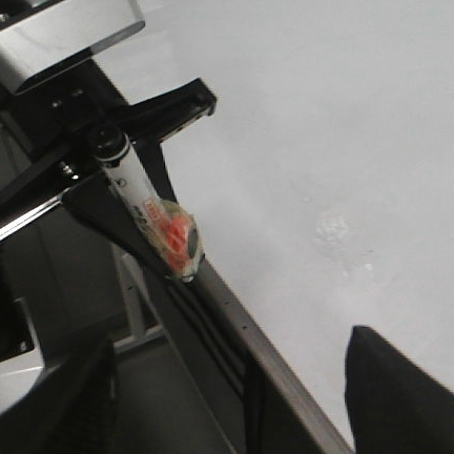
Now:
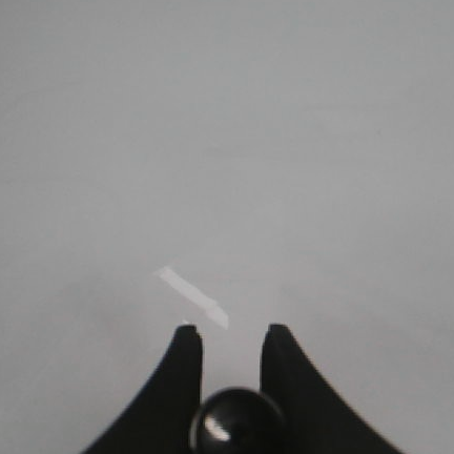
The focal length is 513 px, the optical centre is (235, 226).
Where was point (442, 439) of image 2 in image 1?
out of view
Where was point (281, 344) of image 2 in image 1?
on the gripper
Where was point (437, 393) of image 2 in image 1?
out of view
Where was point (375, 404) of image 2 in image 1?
out of view
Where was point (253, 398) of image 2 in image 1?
on the gripper
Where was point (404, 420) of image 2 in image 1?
out of view
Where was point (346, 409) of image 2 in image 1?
on the gripper
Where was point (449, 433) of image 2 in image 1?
out of view
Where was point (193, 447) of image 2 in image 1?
on the gripper
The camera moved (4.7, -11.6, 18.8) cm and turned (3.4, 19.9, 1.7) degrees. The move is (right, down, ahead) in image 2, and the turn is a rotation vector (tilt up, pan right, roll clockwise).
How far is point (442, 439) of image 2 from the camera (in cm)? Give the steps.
Same point in image 1: out of view, so can't triangulate
Estimated depth ≈ 16.5 cm
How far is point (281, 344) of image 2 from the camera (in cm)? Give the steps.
Same point in image 1: it moves with the camera, so can't triangulate
Estimated depth ≈ 10.5 cm
